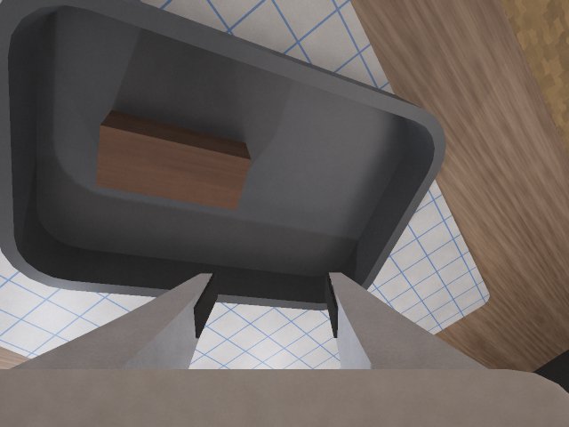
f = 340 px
What's the distance to the spot at pixel (461, 46) from the camera position? Tell me briefly.
Its depth is about 22.5 centimeters.
What's the distance to the block at (170, 161) from the camera position? Tell me briefly.
Its depth is about 19.1 centimeters.
What's the distance to the tray at (295, 134) from the camera position? Tell me briefly.
Its depth is about 22.8 centimeters.
What's the distance to the spot at pixel (236, 281) from the camera position? Tell me briefly.
Its depth is about 26.4 centimeters.
What's the distance to the spot at pixel (482, 58) from the camera position? Tell me briefly.
Its depth is about 23.3 centimeters.
What's the distance to the spot at pixel (503, 230) from the camera position? Tell me briefly.
Its depth is about 33.2 centimeters.
Which one is more in the foreground, the spot at pixel (76, 139) or the spot at pixel (468, 219)? Tell me briefly.
the spot at pixel (76, 139)
how far away is the spot at pixel (439, 225) from the camera in this shot
Tell me briefly.
The camera is 30.7 centimeters from the spot at pixel (439, 225).
